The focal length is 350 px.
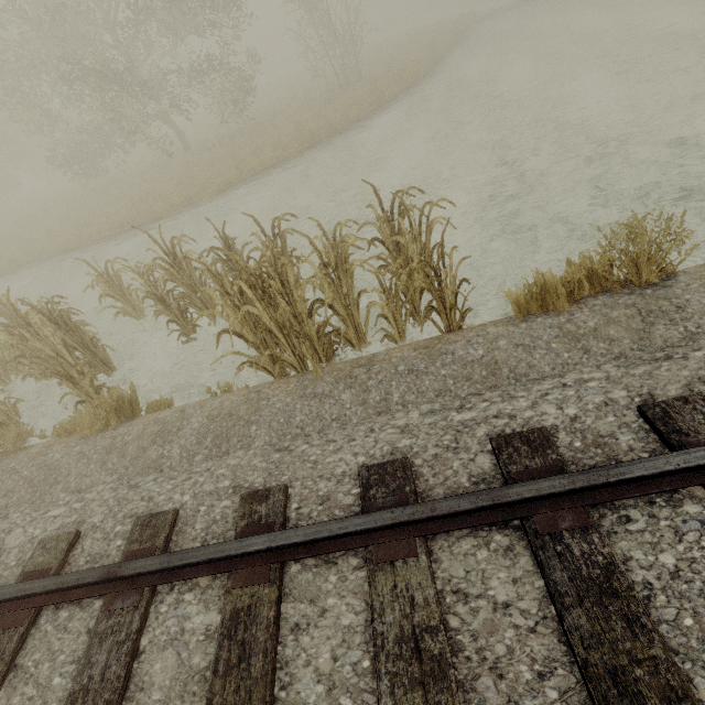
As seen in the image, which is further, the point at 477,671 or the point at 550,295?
the point at 550,295

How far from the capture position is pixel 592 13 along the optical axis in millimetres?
17484

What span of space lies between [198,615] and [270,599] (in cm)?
55

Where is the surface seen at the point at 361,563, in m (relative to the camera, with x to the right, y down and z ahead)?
(0.06, 1.36, 2.27)

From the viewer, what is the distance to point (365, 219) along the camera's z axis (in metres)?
8.30

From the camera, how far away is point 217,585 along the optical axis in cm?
245

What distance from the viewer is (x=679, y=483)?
1988 millimetres

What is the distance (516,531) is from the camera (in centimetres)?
213

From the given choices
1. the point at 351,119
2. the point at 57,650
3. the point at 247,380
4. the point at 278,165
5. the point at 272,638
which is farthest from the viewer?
the point at 351,119

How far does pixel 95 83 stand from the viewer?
43.2ft

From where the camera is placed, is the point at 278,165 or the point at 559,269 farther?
the point at 278,165

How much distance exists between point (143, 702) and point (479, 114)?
1437cm

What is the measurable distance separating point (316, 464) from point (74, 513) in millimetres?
2460

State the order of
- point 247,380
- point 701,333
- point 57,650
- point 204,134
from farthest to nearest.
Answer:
point 204,134, point 247,380, point 701,333, point 57,650

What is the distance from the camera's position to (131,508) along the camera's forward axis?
3.15m

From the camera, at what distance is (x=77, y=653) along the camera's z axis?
241 centimetres

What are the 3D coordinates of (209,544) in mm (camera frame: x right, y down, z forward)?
(-981, 1322, 2424)

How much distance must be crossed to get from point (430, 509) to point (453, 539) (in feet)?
0.89

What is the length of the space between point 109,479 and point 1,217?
34.8 metres

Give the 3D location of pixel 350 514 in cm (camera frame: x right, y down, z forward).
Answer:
(-1, 116, 251)

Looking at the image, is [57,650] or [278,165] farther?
[278,165]

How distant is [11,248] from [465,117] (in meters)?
20.2

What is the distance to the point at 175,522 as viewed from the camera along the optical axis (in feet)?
9.52
